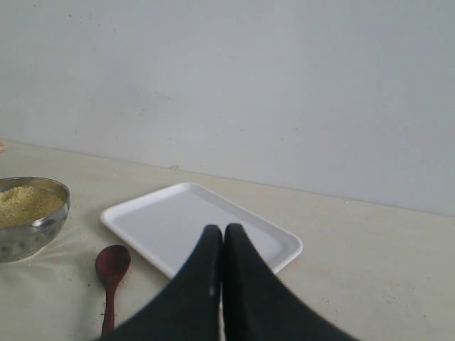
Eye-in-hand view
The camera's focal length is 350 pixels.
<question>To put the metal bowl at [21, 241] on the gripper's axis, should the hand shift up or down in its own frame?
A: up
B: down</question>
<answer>B</answer>
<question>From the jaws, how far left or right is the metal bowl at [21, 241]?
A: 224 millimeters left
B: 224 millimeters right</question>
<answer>A</answer>
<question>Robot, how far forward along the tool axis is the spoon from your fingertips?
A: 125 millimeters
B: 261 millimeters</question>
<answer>B</answer>
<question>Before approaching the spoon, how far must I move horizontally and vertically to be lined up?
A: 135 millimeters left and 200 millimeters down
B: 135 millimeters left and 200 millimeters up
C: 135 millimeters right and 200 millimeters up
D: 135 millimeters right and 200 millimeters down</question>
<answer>A</answer>
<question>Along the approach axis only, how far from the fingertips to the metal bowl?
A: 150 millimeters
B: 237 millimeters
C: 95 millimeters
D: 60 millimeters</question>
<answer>B</answer>
